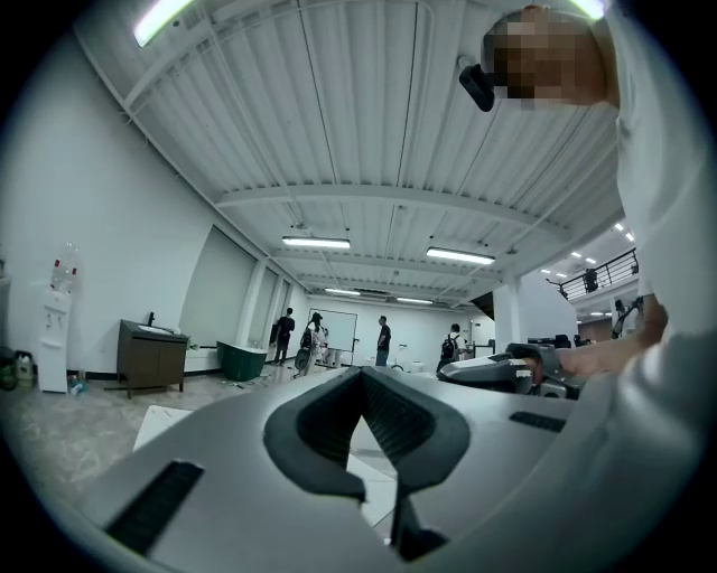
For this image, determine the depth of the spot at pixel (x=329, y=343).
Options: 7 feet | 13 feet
13 feet

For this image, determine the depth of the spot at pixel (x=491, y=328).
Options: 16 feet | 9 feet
16 feet

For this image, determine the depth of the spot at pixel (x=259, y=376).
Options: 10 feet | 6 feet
10 feet

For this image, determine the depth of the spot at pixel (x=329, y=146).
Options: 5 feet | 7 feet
5 feet

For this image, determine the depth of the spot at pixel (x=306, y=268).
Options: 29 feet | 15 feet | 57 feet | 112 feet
15 feet

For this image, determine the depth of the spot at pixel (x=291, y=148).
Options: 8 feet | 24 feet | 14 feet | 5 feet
5 feet

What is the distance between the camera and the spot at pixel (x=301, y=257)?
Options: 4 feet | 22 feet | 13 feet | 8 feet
13 feet

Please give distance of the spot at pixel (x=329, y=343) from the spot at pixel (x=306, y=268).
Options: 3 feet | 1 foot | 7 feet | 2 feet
7 feet

